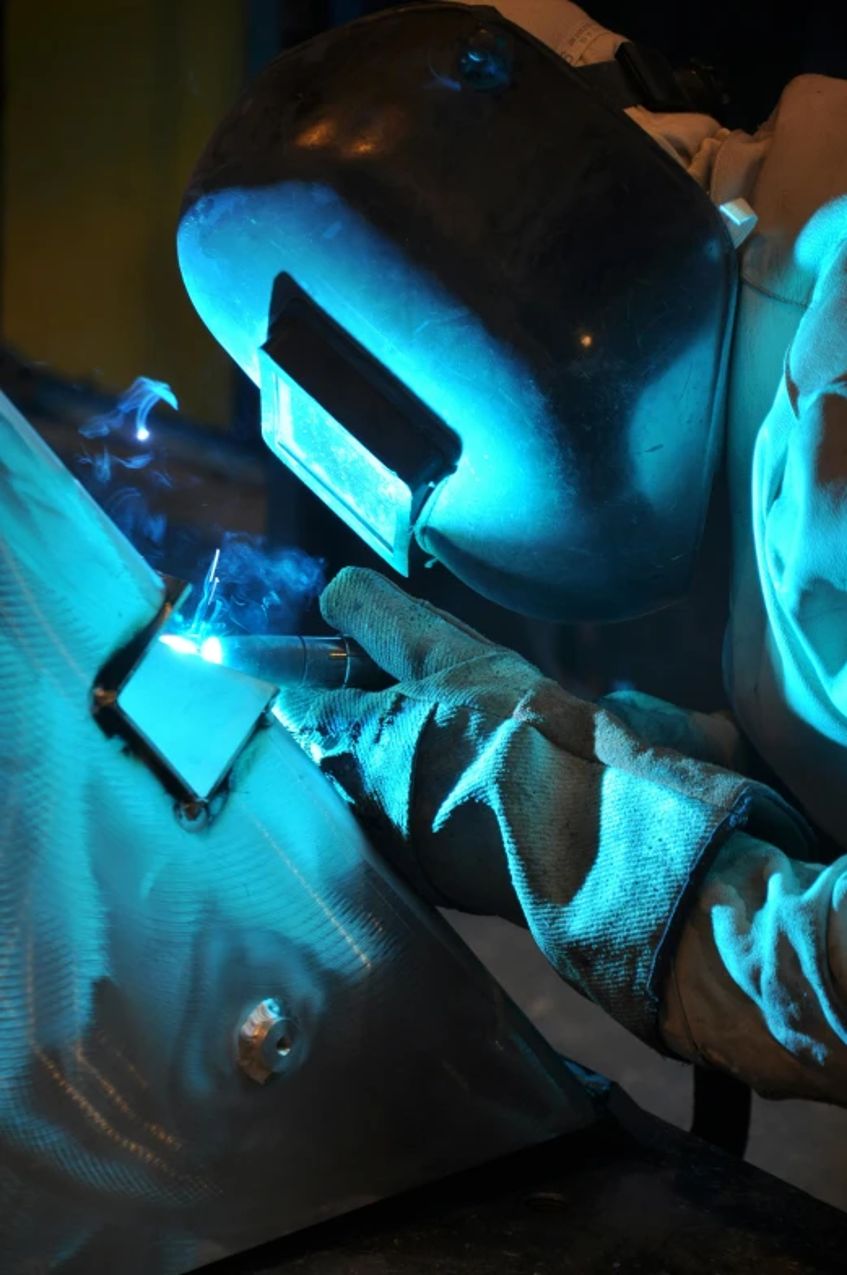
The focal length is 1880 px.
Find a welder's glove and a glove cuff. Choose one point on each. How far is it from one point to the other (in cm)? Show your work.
Welder's glove: at (525, 794), depth ≈ 107.8 cm
Glove cuff: at (641, 893), depth ≈ 103.6 cm
Offset across the image ≈ 8.0 cm
Depth offset = 107.8 − 103.6 = 4.2 cm
Distance = √(offset across the image² + depth offset²) = √(8.0² + 4.2²) = 9.0 cm
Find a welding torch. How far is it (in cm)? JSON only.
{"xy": [298, 661], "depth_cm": 119.7}
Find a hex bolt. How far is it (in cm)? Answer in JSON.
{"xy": [265, 1041], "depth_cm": 99.5}
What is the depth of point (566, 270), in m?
1.116
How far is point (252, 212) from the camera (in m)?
1.157
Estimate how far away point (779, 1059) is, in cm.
101.5
